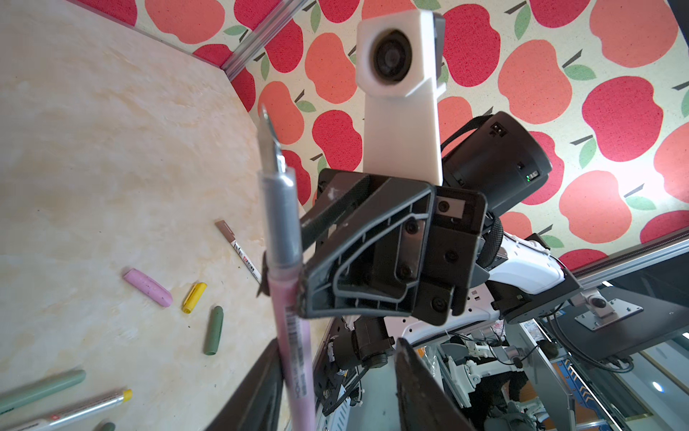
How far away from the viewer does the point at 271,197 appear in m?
0.06

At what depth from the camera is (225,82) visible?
692 millimetres

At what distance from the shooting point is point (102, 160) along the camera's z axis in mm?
317

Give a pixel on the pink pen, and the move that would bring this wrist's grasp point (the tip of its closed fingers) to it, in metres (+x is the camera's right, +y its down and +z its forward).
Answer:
[295,336], offset (-0.013, -0.014, -0.019)

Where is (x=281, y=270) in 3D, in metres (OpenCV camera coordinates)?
(-0.017, 0.016, 0.069)

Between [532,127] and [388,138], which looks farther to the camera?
[532,127]

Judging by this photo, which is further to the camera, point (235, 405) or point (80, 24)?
point (80, 24)

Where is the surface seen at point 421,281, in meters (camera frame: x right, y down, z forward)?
(0.044, 0.035, 0.129)

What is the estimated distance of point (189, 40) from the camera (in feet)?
2.02

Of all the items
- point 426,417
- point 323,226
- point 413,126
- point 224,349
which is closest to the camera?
point 426,417

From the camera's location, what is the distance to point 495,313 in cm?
41.1

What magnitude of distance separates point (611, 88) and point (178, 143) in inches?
37.17

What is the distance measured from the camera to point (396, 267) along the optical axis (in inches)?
4.67

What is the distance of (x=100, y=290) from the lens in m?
0.26

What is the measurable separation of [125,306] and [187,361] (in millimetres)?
94

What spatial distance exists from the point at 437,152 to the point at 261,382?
119mm

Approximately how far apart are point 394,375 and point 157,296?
69.7cm

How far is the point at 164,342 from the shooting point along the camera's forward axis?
0.28 metres
